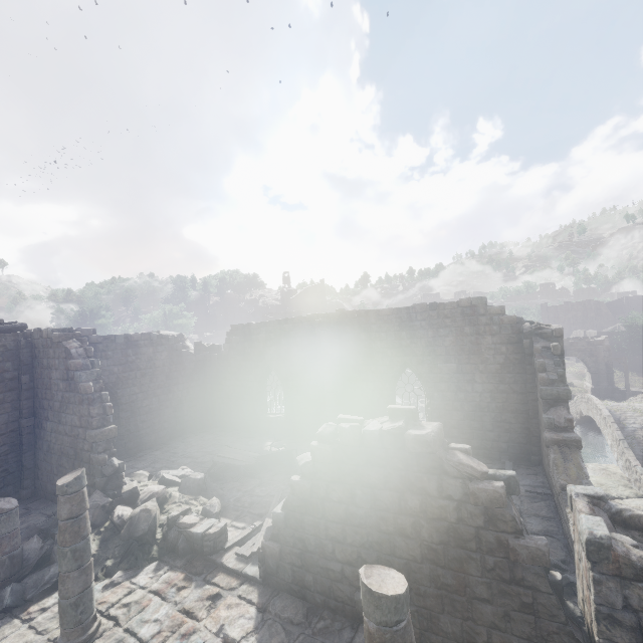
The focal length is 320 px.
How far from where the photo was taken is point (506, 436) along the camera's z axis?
536 inches

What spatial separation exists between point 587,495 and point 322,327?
1275 centimetres

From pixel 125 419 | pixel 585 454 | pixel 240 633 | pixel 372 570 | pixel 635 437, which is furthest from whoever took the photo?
pixel 585 454

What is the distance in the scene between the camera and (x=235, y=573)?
8.11 meters

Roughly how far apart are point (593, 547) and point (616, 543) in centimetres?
32

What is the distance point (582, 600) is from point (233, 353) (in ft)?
61.9

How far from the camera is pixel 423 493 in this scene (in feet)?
19.4

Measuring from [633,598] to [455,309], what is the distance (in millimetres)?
11219

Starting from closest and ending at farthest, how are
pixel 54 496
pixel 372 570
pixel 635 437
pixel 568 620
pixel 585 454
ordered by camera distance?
pixel 372 570 < pixel 568 620 < pixel 54 496 < pixel 635 437 < pixel 585 454

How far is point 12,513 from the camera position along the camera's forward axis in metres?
8.35

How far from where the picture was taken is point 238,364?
20828mm

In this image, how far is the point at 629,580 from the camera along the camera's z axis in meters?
4.32

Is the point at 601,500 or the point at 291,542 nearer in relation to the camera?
the point at 601,500

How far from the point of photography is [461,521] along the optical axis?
562cm

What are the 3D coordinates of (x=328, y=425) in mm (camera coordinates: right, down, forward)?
(144, 2291, 7082)

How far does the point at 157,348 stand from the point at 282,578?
15.4 m

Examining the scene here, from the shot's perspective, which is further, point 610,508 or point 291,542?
point 291,542

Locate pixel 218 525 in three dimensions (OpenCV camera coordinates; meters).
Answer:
(-2.91, 5.77, 9.07)

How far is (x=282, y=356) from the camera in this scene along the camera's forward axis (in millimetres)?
19094

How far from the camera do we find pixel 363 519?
6.47 meters

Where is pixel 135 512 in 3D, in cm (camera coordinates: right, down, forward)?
(-559, 574, 964)

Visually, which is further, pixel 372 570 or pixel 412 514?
pixel 412 514

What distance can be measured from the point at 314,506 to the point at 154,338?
51.8 feet
